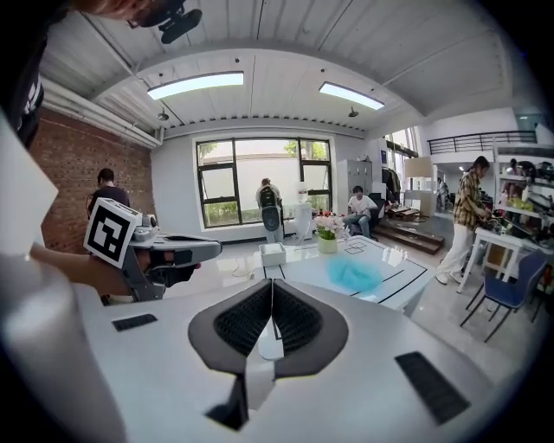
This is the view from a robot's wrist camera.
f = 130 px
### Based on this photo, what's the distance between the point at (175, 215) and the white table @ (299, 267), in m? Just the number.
3.27

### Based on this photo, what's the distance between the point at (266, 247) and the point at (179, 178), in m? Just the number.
3.05

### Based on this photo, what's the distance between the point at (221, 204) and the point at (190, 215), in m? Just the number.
0.78

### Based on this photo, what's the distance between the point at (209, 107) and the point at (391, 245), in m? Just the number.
4.51

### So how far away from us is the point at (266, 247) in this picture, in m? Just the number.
0.72

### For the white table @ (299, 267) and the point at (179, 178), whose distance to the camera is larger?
point at (179, 178)

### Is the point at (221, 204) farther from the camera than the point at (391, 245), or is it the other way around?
point at (221, 204)

